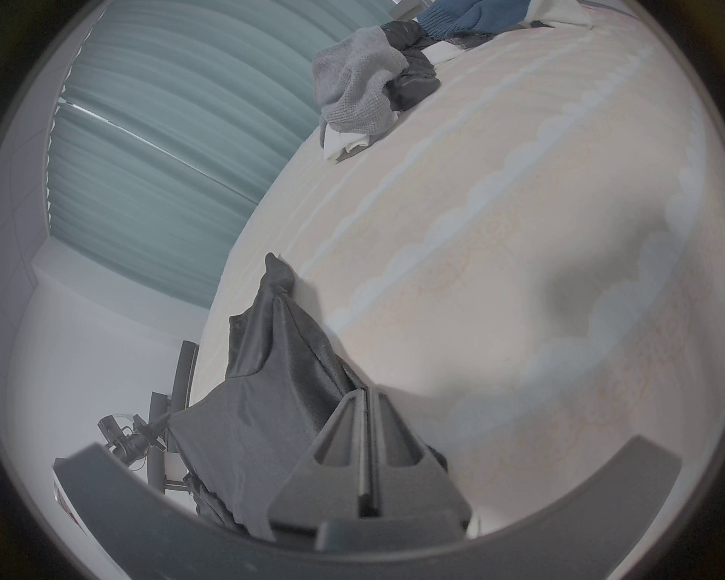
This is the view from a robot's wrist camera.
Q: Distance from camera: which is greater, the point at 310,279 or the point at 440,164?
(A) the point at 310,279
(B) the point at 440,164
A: (A) the point at 310,279
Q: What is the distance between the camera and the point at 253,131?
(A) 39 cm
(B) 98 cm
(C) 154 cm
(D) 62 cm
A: (B) 98 cm
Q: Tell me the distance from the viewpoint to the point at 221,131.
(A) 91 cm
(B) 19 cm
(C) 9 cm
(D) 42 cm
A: (A) 91 cm
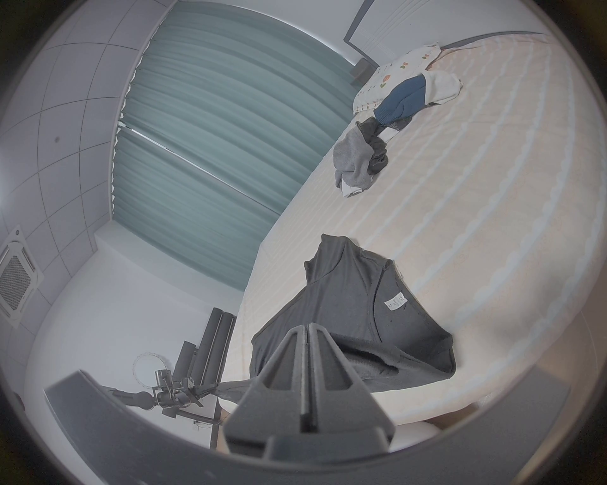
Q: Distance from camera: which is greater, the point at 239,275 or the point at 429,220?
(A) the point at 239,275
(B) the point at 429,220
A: (A) the point at 239,275
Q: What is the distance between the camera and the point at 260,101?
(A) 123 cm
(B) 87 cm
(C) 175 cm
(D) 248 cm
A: (A) 123 cm
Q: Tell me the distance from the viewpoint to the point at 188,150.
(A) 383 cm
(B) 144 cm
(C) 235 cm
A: (B) 144 cm
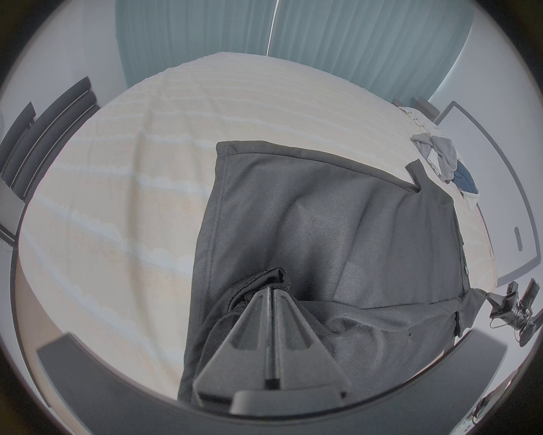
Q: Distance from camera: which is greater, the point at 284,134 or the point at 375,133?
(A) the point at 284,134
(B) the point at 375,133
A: (B) the point at 375,133
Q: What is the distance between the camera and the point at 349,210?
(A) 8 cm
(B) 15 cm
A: (B) 15 cm
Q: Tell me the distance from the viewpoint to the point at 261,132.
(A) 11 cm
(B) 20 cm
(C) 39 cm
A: (B) 20 cm
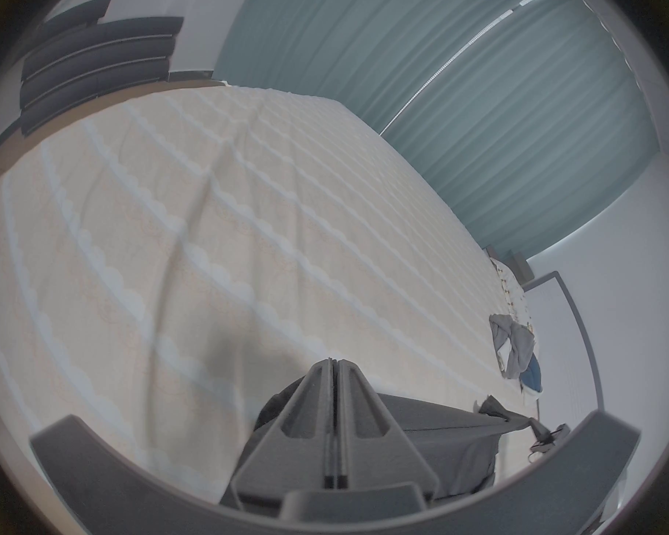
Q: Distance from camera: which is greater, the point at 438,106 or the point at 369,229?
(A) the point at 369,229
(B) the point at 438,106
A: (B) the point at 438,106
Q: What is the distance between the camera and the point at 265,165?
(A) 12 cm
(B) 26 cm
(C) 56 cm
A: (B) 26 cm
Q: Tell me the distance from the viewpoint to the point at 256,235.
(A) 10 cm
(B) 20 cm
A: (B) 20 cm
